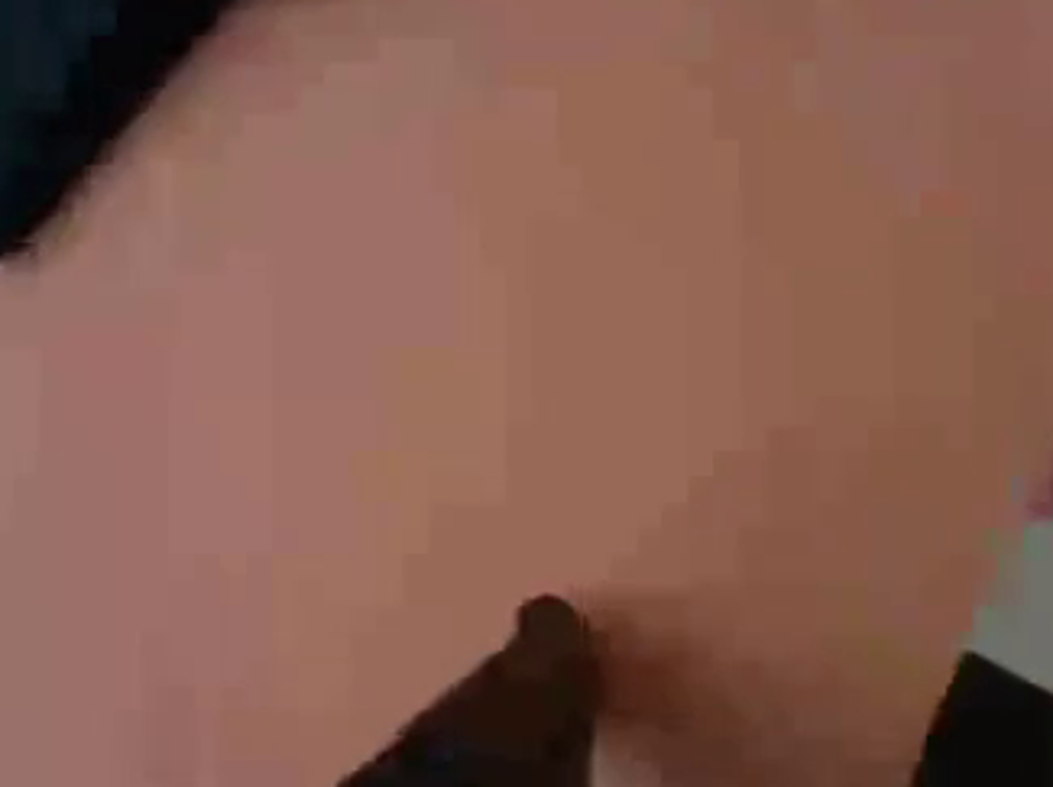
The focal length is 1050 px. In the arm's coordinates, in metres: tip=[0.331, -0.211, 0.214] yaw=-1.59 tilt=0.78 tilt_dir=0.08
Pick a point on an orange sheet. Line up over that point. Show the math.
Orange sheet: at (584, 280)
Where the gripper would land: (715, 656)
Offset right in the image ≈ -0.013 m
Offset up in the image ≈ 0.041 m
Image right, in the arm's axes = (cos(yaw), sin(yaw)) = (cos(-1.59), sin(-1.59)) = (-0.019, -1.000)
Image up, in the arm's axes = (-sin(yaw), cos(yaw)) = (1.000, -0.019)
Move = offset right * image right + offset up * image up = -0.013 * (-0.019, -1.000) + 0.041 * (1.000, -0.019) = (0.041, 0.012) m
Goal = tip + move = (0.331, -0.211) + (0.041, 0.012) = (0.372, -0.199) m
Distance to move = sqrt(0.041^2 + 0.012^2) = 0.043 m
Already lined up (within 0.02 m)? 0.043 >= 0.02, so no
